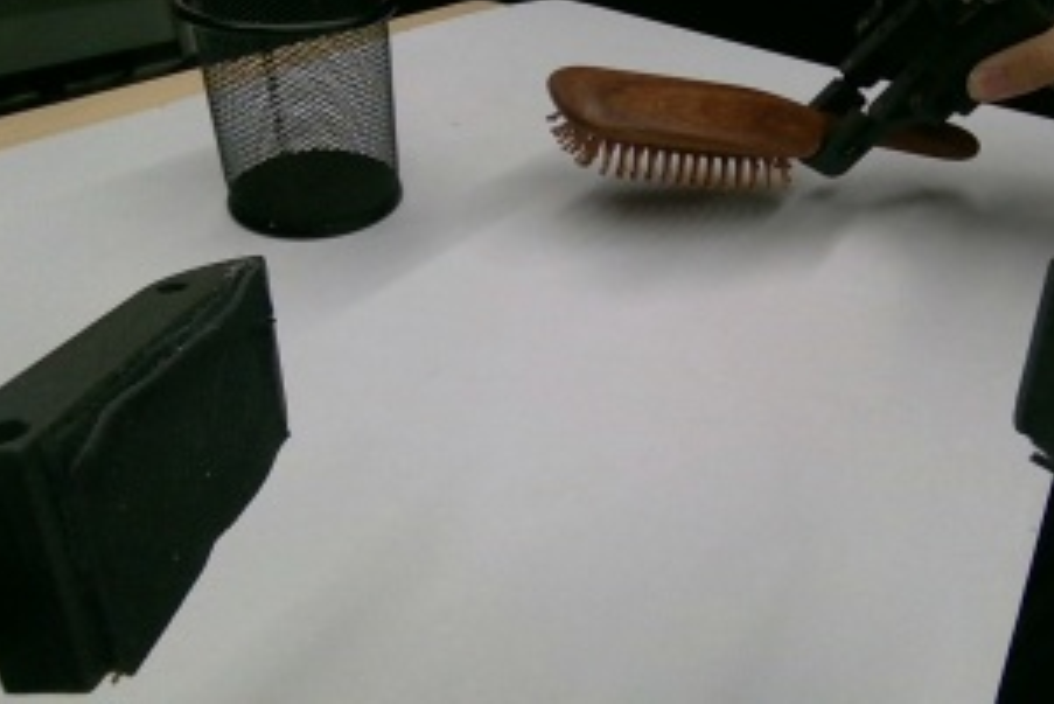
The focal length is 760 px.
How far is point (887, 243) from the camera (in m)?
0.39
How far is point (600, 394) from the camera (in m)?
0.28
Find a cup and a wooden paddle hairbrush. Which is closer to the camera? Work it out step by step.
Cup: at (288, 29), depth ≈ 29.7 cm
Wooden paddle hairbrush: at (698, 134), depth ≈ 36.7 cm
Compare the depths: 29.7 < 36.7
Closer: cup
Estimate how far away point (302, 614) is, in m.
0.20
